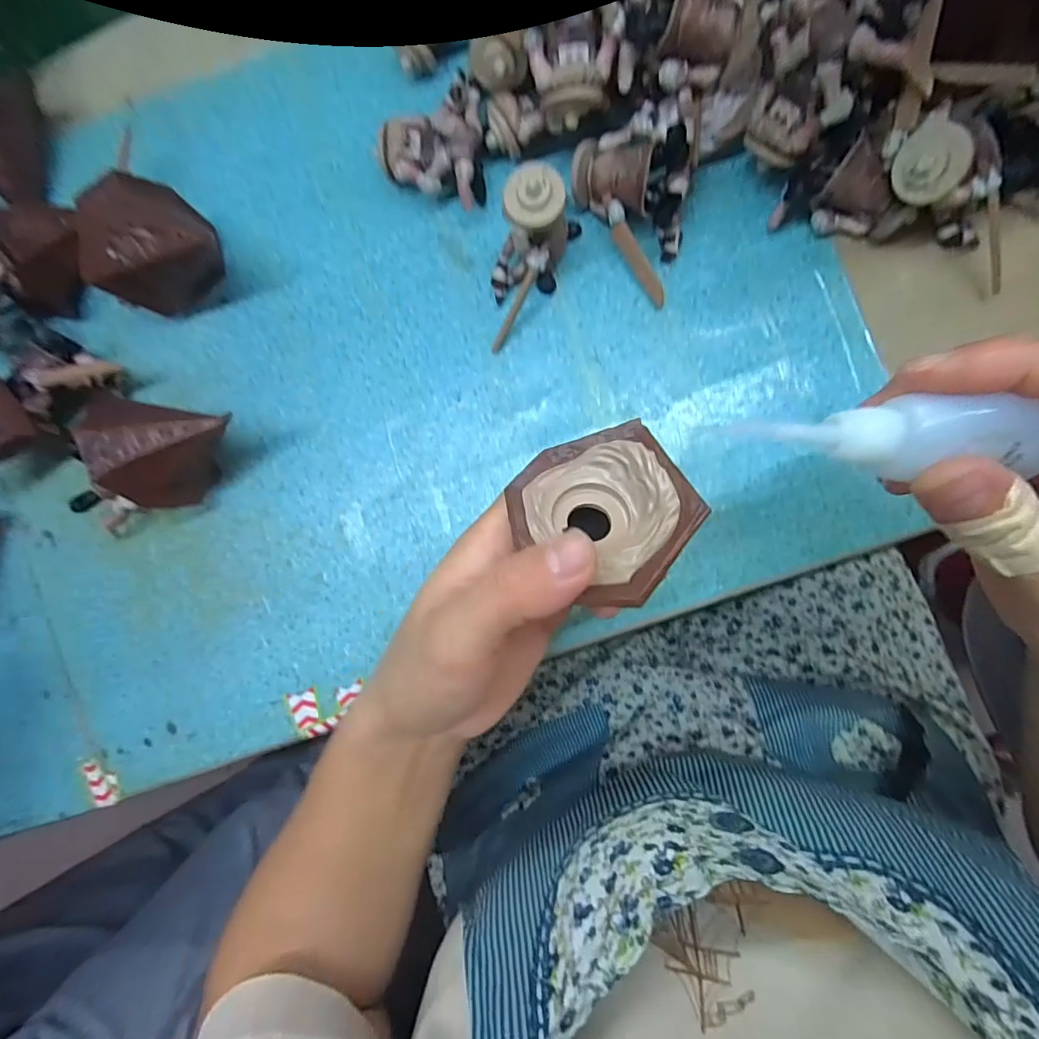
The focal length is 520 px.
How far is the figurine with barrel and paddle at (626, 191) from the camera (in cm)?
25.5
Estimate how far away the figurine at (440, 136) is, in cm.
27.5
